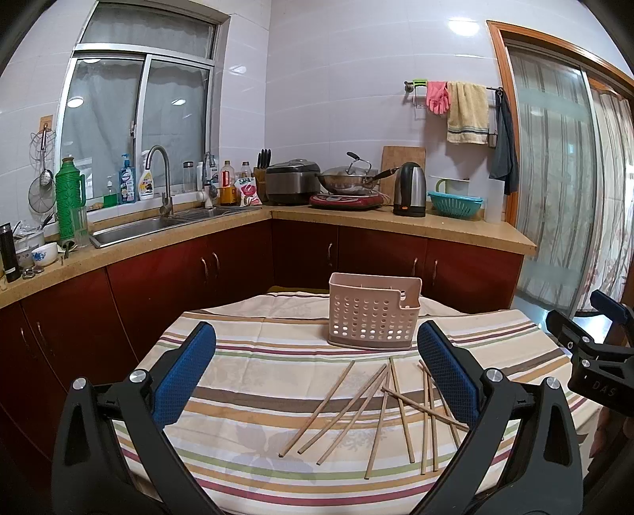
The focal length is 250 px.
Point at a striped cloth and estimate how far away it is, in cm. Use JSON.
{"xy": [274, 367], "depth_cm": 43.8}
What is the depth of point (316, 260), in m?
1.098
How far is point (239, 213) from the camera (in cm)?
103.5
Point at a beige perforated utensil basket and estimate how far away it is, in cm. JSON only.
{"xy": [373, 310], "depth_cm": 45.8}
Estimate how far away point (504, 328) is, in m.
0.501
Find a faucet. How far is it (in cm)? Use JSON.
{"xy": [166, 210], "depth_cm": 105.9}
